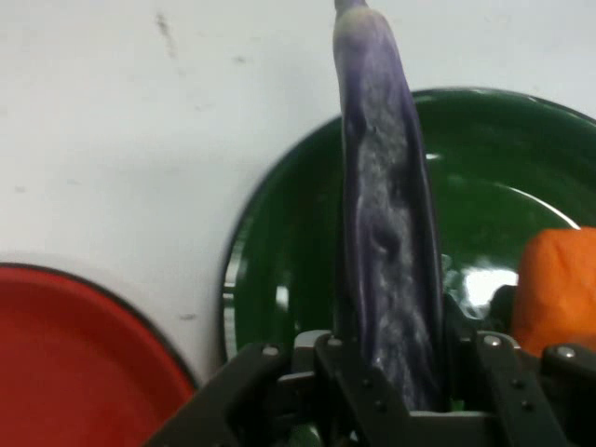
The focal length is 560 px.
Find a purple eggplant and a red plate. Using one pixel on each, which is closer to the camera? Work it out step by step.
Purple eggplant: at (392, 256), depth ≈ 16.9 cm
Red plate: at (89, 376), depth ≈ 26.1 cm
Depths: 16.9 < 26.1
Closer: purple eggplant
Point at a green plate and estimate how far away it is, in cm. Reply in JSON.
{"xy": [512, 155], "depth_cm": 28.6}
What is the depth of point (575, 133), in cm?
27.0
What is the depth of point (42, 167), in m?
0.324
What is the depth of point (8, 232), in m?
0.309
